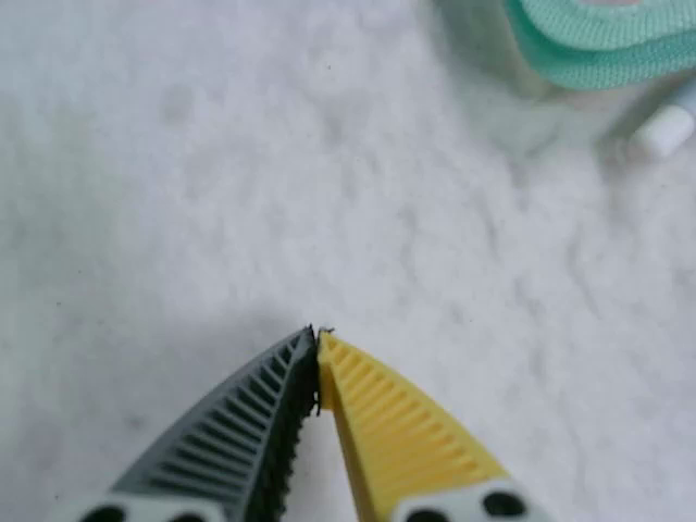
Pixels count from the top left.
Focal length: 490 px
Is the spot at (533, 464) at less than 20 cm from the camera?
yep
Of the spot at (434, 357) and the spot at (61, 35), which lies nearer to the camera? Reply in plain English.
Pretty sure it's the spot at (434, 357).
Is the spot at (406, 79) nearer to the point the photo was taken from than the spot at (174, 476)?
nope
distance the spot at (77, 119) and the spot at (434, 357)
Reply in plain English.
approx 14.7 cm
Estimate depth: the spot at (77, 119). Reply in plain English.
17.4 cm.
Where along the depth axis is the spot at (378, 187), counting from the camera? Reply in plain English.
About 16.0 cm.
